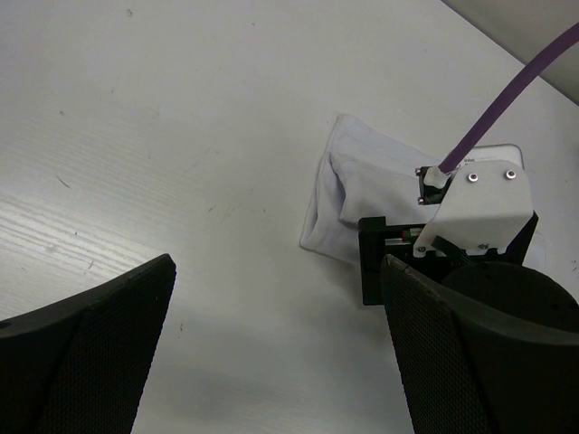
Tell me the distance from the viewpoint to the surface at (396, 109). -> 42.9 cm
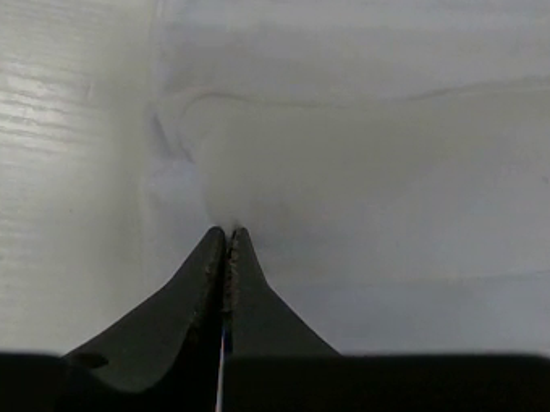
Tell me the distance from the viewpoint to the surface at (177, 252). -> 23.1 cm
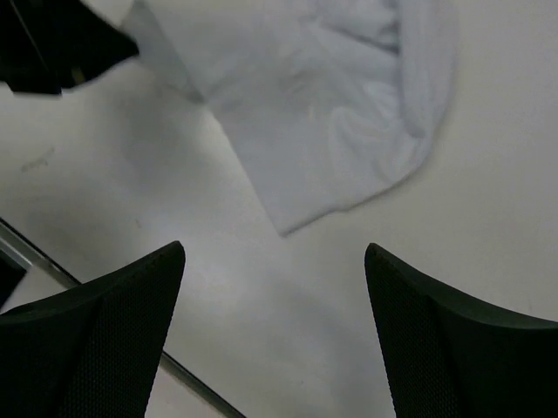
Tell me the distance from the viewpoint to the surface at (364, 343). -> 32.2 cm
